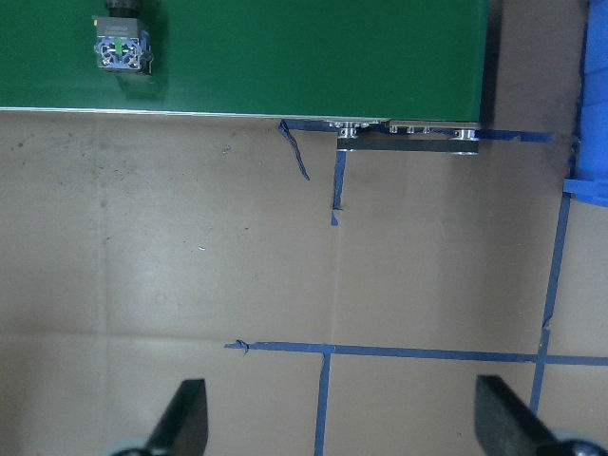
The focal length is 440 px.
depth at point (361, 318): 482 millimeters
depth at point (134, 41): 359 millimeters
depth at point (432, 236): 467 millimeters
depth at point (88, 19): 370 millimeters
depth at point (155, 52): 373 millimeters
depth at point (110, 387): 496 millimeters
